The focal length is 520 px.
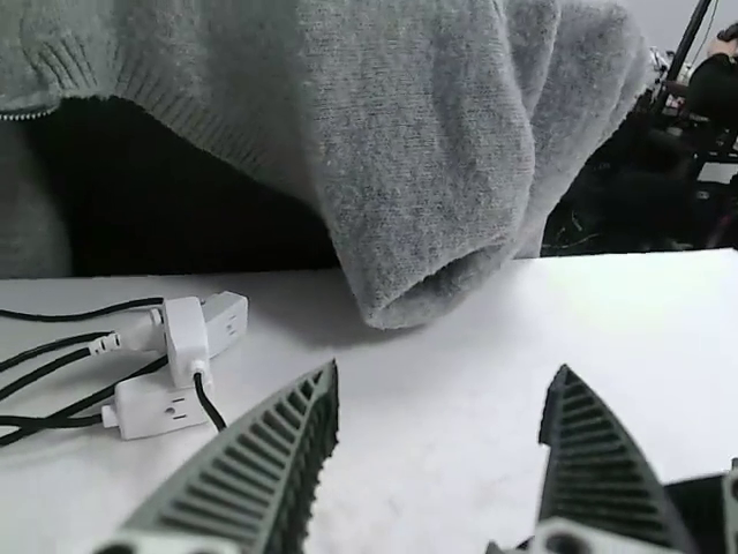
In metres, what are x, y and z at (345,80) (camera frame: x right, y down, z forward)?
(-0.015, -0.119, 0.314)

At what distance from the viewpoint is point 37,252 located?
0.417 metres

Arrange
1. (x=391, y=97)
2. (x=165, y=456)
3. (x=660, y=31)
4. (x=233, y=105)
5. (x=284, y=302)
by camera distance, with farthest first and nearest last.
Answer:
(x=660, y=31)
(x=284, y=302)
(x=233, y=105)
(x=391, y=97)
(x=165, y=456)

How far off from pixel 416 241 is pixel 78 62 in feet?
0.719

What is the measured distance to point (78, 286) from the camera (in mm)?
395

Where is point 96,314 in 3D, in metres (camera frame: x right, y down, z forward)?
(-0.190, 0.025, 0.364)

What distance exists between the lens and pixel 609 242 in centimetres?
220.1

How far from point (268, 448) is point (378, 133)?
26.0 cm

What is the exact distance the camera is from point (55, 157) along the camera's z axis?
0.406 metres

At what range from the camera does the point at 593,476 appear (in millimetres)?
91

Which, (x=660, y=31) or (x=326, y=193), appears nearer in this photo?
(x=326, y=193)

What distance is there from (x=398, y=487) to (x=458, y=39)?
0.262m

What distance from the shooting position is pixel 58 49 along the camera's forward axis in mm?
283

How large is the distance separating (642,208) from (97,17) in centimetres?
218.5

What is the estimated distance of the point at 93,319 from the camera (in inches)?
14.37

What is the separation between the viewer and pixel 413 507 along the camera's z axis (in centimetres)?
26.6

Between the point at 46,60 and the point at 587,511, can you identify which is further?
the point at 46,60

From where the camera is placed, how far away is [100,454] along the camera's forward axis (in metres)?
0.270

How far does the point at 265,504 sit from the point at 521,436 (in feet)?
0.871

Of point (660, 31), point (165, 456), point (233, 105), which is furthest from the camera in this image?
point (660, 31)

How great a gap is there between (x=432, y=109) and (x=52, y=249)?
0.327m

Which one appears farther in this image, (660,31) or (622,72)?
(660,31)

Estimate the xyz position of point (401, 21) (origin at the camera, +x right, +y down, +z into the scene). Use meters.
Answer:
(0.019, -0.153, 0.312)
